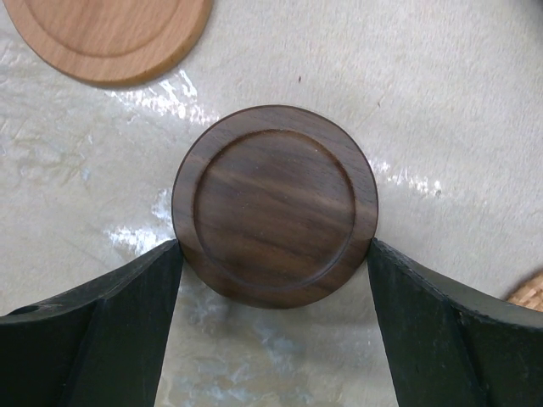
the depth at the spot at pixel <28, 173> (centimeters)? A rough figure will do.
15 cm.
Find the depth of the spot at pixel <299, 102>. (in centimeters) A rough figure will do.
It's roughly 15 cm from the lens.
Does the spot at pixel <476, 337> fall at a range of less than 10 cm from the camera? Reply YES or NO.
YES.
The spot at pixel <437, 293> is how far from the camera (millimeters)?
It's about 86 mm away.
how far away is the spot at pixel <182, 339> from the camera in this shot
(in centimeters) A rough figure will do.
Somewhere near 16 cm.
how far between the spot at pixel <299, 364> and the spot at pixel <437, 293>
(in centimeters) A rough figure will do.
My estimate is 10 cm.
